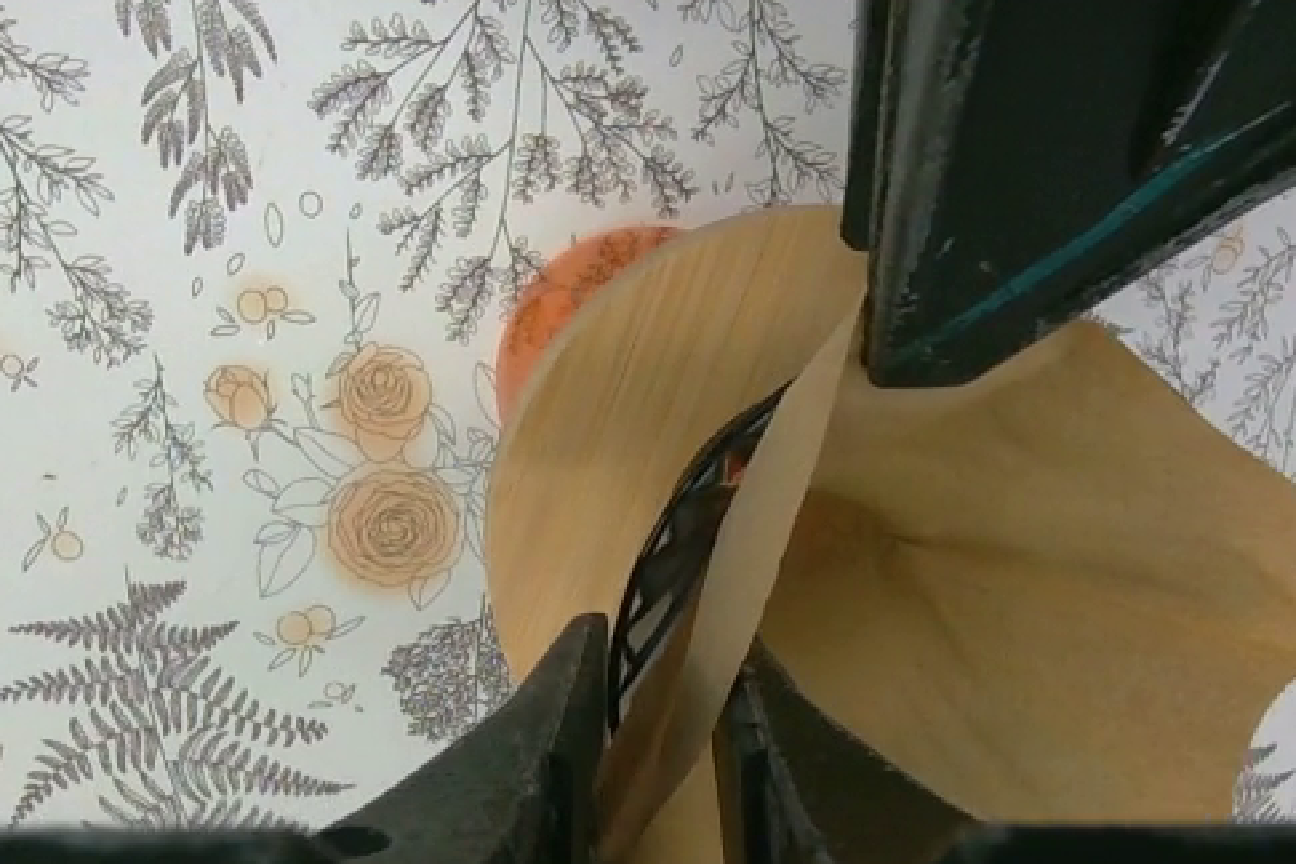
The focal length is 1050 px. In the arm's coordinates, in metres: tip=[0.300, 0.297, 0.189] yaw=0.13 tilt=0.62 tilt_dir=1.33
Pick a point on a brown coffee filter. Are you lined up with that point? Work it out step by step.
Brown coffee filter: at (1025, 574)
Where the gripper would land if it went straight down: (610, 563)
Offset right in the image ≈ 0.057 m
Offset up in the image ≈ 0.006 m
Image right, in the arm's axes = (cos(yaw), sin(yaw)) = (cos(0.13), sin(0.13)) = (0.992, 0.130)
Image up, in the arm's axes = (-sin(yaw), cos(yaw)) = (-0.130, 0.992)
Move = offset right × image right + offset up × image up = 0.057 × (0.992, 0.130) + 0.006 × (-0.130, 0.992) = (0.056, 0.013) m
Goal = tip + move = (0.300, 0.297) + (0.056, 0.013) = (0.356, 0.310) m
Distance to move = √(0.056² + 0.013²) = 0.057 m
Lined up (within 0.02 m)? 0.057 ≥ 0.02, so no
